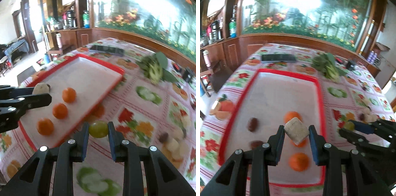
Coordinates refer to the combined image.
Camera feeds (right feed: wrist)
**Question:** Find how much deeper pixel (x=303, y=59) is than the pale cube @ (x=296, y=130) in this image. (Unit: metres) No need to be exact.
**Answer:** Estimated 0.34 m.

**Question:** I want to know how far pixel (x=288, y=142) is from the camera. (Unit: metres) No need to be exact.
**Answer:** I'd say 0.17 m.

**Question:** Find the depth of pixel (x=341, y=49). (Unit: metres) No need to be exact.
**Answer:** That's 1.10 m.

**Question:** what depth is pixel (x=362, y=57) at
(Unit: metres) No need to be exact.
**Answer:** It's 1.17 m away.

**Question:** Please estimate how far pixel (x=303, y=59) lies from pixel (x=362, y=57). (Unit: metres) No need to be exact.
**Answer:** The distance is about 1.37 m.

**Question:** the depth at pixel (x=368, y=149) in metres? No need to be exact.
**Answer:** Approximately 0.08 m.

